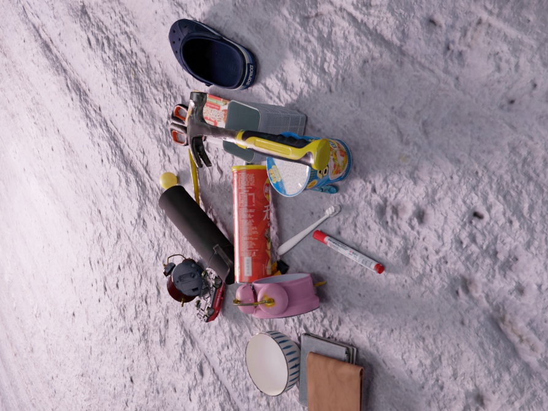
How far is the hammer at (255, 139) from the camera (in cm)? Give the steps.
Edge pixels: (185, 133), (325, 139)
True size across the view ~ 22.0 cm
Apparent size = sqrt((325 - 185)**2 + (139 - 133)**2) = 140 px
Focal length ~ 560 px
Distance = focal length * true size / apparent size = 560 * 22.0 / 140 = 88.0 cm
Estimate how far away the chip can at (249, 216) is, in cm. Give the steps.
Edge pixels: (251, 164), (253, 281)
True size across the view ~ 21.4 cm
Apparent size = sqrt((253 - 251)**2 + (281 - 164)**2) = 117 px
Distance = focal length * true size / apparent size = 560 * 21.4 / 117 = 102.4 cm
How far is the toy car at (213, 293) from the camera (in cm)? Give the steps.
Edge pixels: (216, 273), (203, 321)
True size across the view ~ 10.6 cm
Apparent size = sqrt((216 - 203)**2 + (321 - 273)**2) = 50 px
Distance = focal length * true size / apparent size = 560 * 10.6 / 50 = 118.7 cm
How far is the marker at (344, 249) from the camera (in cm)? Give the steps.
Edge pixels: (313, 232), (383, 271)
True size across the view ~ 12.9 cm
Apparent size = sqrt((383 - 313)**2 + (271 - 232)**2) = 80 px
Distance = focal length * true size / apparent size = 560 * 12.9 / 80 = 90.3 cm
